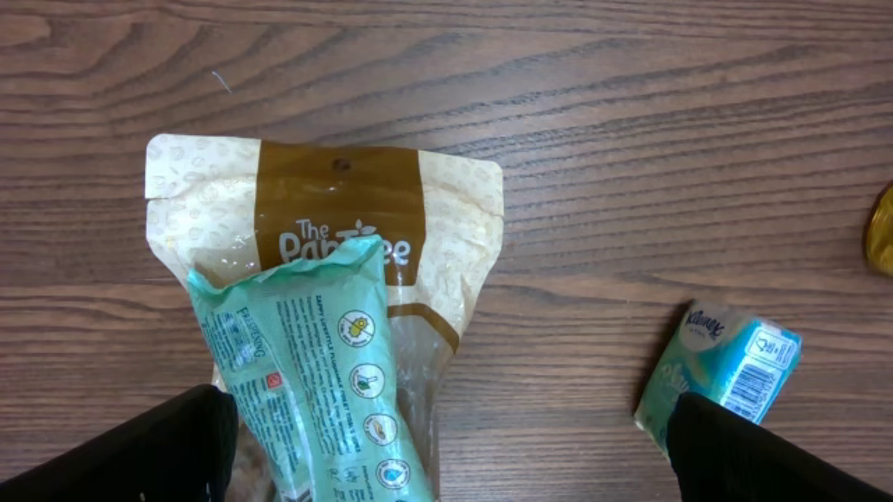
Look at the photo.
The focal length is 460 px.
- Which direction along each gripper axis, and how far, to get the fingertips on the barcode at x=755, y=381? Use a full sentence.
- It's 13.1 cm to the right, 6.1 cm down and 7.7 cm forward.
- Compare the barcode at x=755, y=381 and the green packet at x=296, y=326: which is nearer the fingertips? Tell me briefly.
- Closest is the green packet.
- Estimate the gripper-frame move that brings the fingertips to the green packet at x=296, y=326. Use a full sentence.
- The gripper should go 5.2 cm to the left, 2.1 cm down and 6.0 cm forward.
